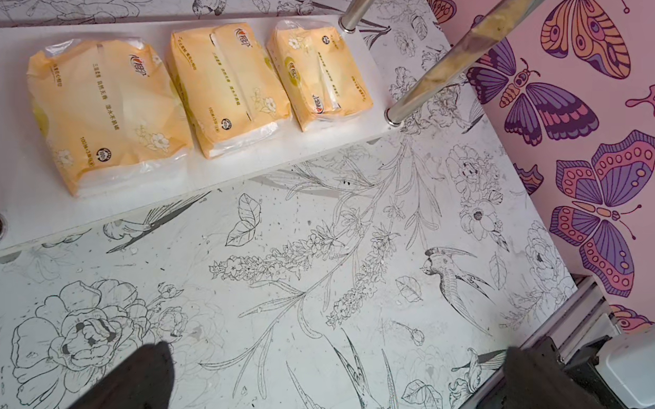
closest to lens, the spot at pixel (213, 372) or the spot at pixel (373, 221) ... The spot at pixel (213, 372).
measured depth of the flower-printed tabletop @ (288, 294) ... 441 mm.
the spot at pixel (373, 221) → the spot at pixel (225, 330) length ... 236 mm.
larger camera distance the spot at pixel (219, 313) or the spot at pixel (93, 125) ... The spot at pixel (219, 313).
more distant of the spot at pixel (468, 118) / the spot at pixel (250, 267) ... The spot at pixel (468, 118).
the spot at pixel (225, 330) depth estimate ... 400 mm.
